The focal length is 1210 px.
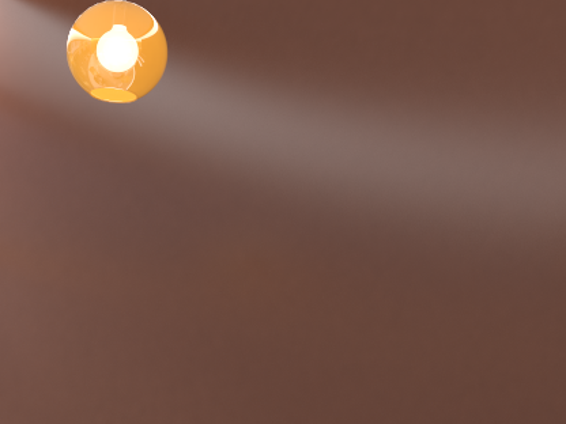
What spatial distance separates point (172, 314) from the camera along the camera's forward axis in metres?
5.18

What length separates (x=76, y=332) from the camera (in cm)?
547

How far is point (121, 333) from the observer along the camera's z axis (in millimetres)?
5320

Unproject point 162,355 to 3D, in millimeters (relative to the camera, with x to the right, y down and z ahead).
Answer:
(-520, 619, 5160)

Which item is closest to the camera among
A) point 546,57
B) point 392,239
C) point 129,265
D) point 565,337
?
point 565,337

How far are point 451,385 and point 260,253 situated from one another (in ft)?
3.54

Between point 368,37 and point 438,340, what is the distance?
1.28m

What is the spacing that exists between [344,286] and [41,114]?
2.02 meters

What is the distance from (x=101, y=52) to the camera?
347 centimetres

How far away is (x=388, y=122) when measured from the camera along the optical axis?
471 cm

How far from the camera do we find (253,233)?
502 centimetres

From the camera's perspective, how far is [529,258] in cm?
417

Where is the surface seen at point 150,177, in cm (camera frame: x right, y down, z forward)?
(-60, -15, 542)

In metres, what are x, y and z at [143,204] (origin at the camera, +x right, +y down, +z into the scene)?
(-0.63, -0.03, 5.41)

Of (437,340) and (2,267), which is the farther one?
(2,267)

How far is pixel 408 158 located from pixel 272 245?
2.29 ft

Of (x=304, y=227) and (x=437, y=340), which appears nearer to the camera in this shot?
(x=437, y=340)

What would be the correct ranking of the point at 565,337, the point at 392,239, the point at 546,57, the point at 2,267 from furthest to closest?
the point at 2,267 > the point at 392,239 > the point at 546,57 > the point at 565,337

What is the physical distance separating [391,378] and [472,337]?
0.37 m

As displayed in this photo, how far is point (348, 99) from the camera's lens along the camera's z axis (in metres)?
4.86

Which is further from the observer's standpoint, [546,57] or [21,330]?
[21,330]

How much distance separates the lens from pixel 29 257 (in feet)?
18.8

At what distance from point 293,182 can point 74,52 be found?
1604 mm
